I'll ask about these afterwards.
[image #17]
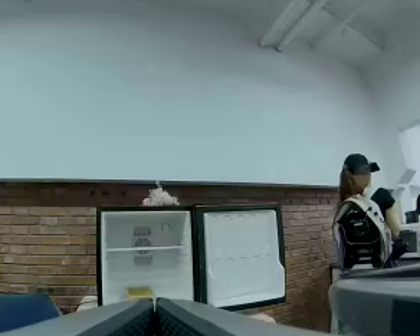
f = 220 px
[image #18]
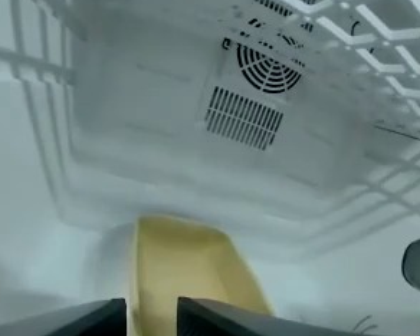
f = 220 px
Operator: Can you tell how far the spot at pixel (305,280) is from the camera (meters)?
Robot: Approximately 0.32 m
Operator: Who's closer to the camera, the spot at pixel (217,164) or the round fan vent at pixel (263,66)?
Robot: The round fan vent at pixel (263,66)
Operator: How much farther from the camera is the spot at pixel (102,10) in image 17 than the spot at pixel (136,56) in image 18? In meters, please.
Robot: 1.20 m
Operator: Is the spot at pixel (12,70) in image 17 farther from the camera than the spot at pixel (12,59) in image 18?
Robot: Yes
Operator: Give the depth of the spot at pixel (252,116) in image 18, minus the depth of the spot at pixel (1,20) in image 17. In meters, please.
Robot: -0.76 m
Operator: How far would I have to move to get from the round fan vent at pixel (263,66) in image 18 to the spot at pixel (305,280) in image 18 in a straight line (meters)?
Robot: Approximately 0.31 m
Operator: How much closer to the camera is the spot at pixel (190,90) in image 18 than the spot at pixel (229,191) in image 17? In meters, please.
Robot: 1.38 m
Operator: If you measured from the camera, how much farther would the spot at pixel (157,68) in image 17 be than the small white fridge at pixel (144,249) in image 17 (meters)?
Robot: Approximately 0.46 m
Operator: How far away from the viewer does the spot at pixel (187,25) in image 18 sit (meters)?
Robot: Approximately 0.21 m
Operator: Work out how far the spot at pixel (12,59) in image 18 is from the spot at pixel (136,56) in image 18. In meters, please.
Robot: Approximately 0.14 m
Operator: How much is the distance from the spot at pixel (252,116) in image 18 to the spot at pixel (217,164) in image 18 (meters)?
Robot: Approximately 0.07 m
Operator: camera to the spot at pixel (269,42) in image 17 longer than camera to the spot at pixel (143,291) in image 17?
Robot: Yes
